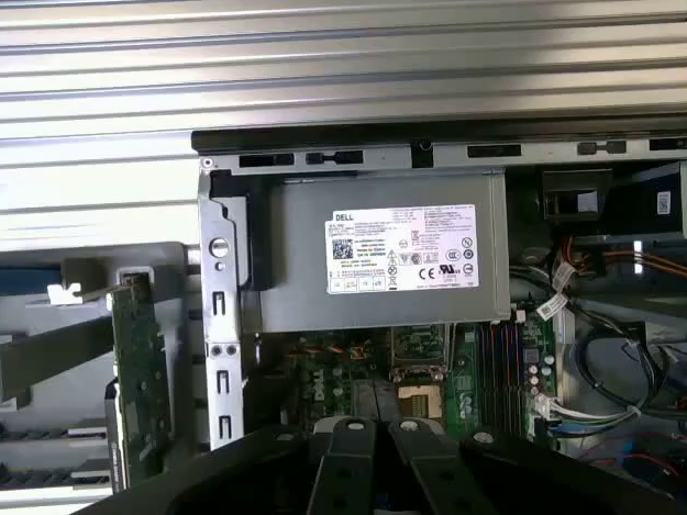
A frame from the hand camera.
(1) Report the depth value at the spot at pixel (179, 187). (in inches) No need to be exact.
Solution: 15
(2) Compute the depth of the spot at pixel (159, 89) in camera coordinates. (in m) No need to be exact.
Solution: 0.37
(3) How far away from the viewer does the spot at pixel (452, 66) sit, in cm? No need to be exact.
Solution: 37
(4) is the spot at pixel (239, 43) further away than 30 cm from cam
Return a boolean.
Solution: True
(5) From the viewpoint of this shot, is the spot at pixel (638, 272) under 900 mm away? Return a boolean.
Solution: True
